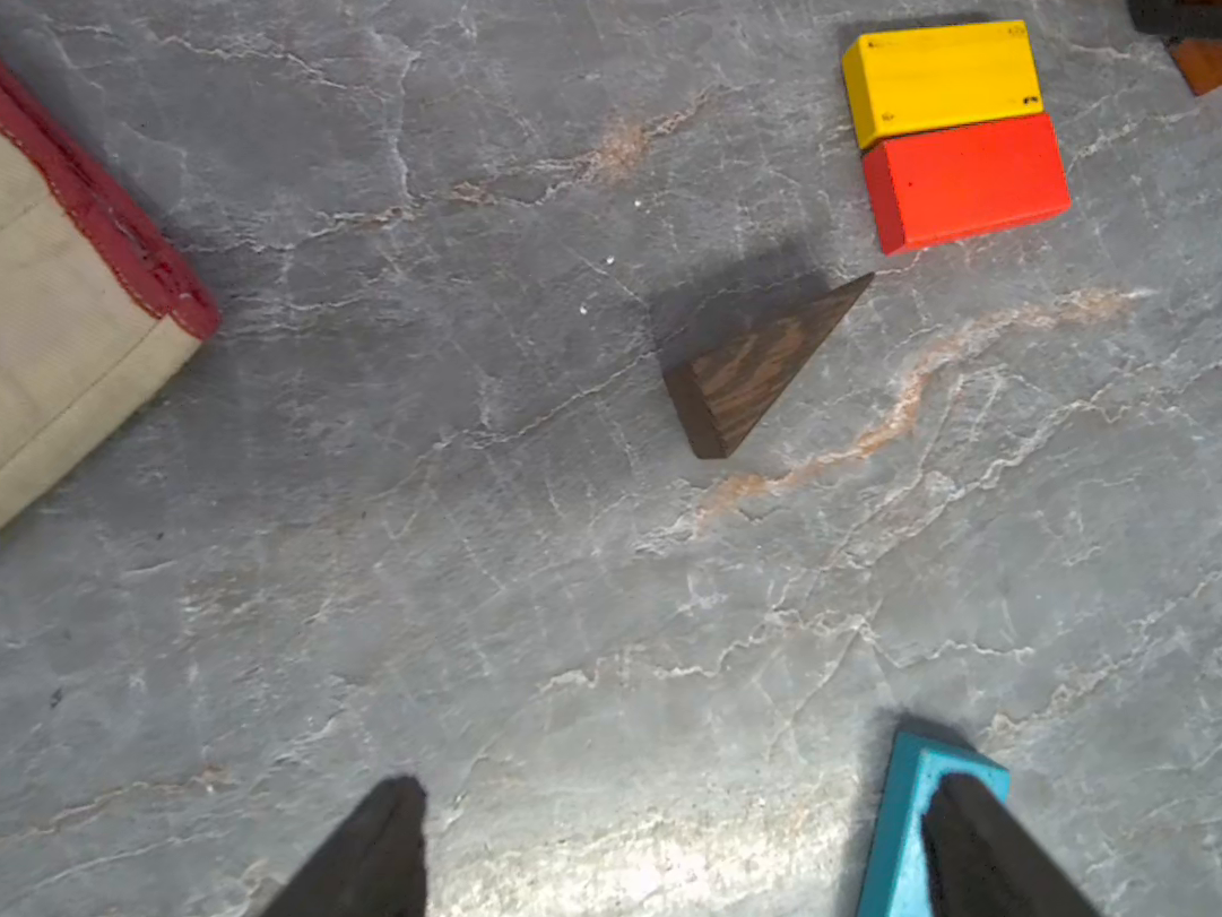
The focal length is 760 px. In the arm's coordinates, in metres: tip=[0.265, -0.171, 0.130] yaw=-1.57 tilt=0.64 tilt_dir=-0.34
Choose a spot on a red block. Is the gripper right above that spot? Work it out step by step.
Red block: pixel (980, 178)
Where the gripper would land: (557, 644)
Gap right in the picture ≈ 0.124 m
Gap up in the picture ≈ 0.127 m
Picture right, in the arm's axes = (cos(yaw), sin(yaw)) = (cos(-1.57), sin(-1.57)) = (0.001, -1.000)
Picture up, in the arm's axes = (-sin(yaw), cos(yaw)) = (1.000, 0.001)
Move = gap right * picture right + gap up * picture up = 0.124 * (0.001, -1.000) + 0.127 * (1.000, 0.001) = (0.127, -0.124) m
New position = tip + move = (0.265, -0.171) + (0.127, -0.124) = (0.392, -0.295) m
Distance to move = sqrt(0.127^2 + (-0.124)^2) = 0.177 m
Lined up (within 0.02 m)? 0.177 >= 0.02, so no
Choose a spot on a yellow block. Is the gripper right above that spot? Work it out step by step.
Yellow block: pixel (927, 78)
Where the gripper would land: (557, 644)
Gap right in the picture ≈ 0.107 m
Gap up in the picture ≈ 0.155 m
Picture right, in the arm's axes = (cos(yaw), sin(yaw)) = (cos(-1.57), sin(-1.57)) = (0.001, -1.000)
Picture up, in the arm's axes = (-sin(yaw), cos(yaw)) = (1.000, 0.001)
Move = gap right * picture right + gap up * picture up = 0.107 * (0.001, -1.000) + 0.155 * (1.000, 0.001) = (0.155, -0.107) m
New position = tip + move = (0.265, -0.171) + (0.155, -0.107) = (0.420, -0.278) m
Distance to move = sqrt(0.155^2 + (-0.107)^2) = 0.188 m
Lined up (within 0.02 m)? 0.188 >= 0.02, so no
